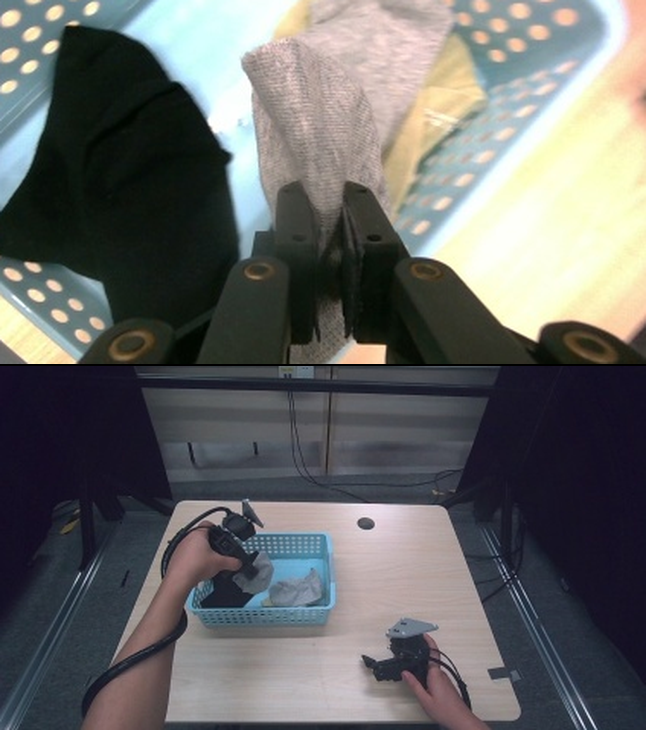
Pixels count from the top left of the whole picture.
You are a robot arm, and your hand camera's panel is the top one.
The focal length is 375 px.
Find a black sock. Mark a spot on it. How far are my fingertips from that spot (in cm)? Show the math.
Where the fingertips would meet: at (317, 213), depth ~ 11.4 cm
Black sock: at (117, 188), depth ~ 20.5 cm
Forward = object depth - fingertip depth = 20.5 - 11.4 = 9.1 cm
Right of the fingertips ~ -10.2 cm
Down from the fingertips ~ -0.7 cm
Straight-line distance = sqrt(forward**2 + right**2 + down**2) = sqrt(9.1**2 + (-10.2)**2 + (-0.7)**2) = 13.7 cm
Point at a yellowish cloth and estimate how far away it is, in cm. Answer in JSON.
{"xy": [439, 93], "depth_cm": 21.2}
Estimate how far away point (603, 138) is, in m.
0.257
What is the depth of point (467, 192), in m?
0.162
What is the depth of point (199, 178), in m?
0.216
